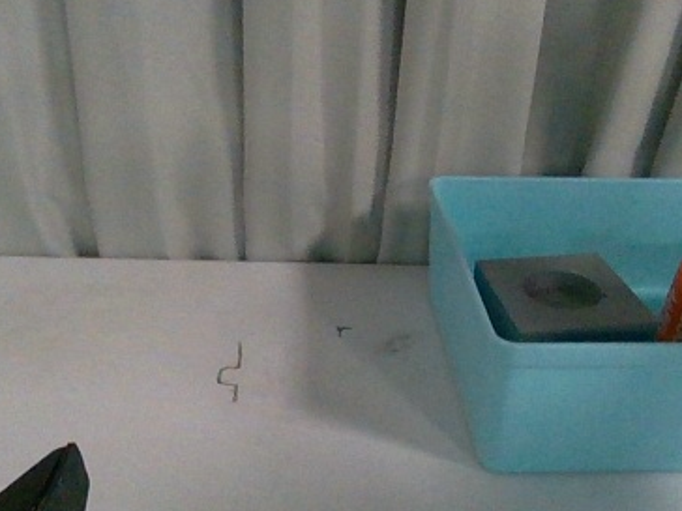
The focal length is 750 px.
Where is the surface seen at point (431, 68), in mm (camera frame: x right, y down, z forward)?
(68, -141, 578)

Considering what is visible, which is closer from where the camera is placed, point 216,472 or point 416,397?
point 216,472

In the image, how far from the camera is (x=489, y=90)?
596 millimetres

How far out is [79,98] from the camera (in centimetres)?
59.1

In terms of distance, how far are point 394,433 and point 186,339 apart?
0.599ft

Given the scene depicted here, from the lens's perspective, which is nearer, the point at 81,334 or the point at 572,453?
the point at 572,453

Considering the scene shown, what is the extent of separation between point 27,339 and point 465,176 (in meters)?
0.371

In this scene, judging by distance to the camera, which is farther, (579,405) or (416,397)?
(416,397)

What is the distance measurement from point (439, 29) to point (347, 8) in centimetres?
7.0

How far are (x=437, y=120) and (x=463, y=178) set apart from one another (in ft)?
0.167

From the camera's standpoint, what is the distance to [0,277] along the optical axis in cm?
64.3

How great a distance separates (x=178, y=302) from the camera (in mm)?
618

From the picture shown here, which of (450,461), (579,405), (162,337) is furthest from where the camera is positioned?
(162,337)

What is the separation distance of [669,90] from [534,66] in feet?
0.393

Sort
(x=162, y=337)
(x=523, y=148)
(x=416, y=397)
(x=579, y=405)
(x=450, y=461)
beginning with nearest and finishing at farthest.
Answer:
1. (x=579, y=405)
2. (x=450, y=461)
3. (x=416, y=397)
4. (x=162, y=337)
5. (x=523, y=148)

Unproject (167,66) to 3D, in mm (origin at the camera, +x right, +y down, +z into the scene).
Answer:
(-135, -146, 583)

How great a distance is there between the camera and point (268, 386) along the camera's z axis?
0.530 metres

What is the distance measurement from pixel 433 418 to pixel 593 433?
4.23 inches

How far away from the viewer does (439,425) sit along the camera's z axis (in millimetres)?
500

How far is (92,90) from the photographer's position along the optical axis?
23.07 inches

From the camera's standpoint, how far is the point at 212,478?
44.9 cm

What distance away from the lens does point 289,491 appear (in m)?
0.443

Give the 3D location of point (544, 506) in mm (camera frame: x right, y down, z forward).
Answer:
(121, 149, 441)
